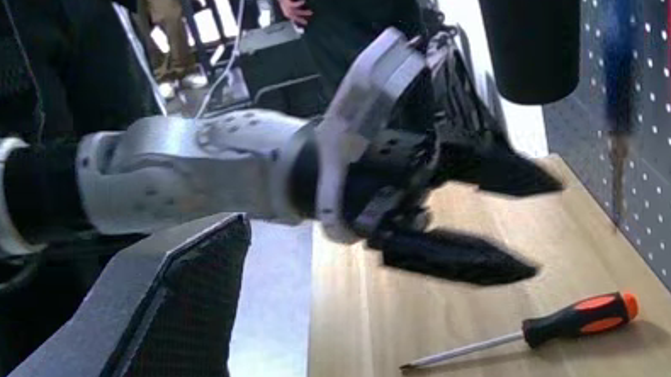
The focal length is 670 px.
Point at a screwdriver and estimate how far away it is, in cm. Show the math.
Position in the image: (602, 313)
Edge pixels: (405, 363), (637, 305)
Size in the image = sqrt((637 - 405)**2 + (363 - 305)**2) = 239 px
Actual size ~ 17.8 cm
Depth = focal length * actual size / size in the image = 670 * 17.8 / 239 = 49.9 cm
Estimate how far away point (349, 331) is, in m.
0.559
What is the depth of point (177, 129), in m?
0.378
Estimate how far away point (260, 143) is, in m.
0.368
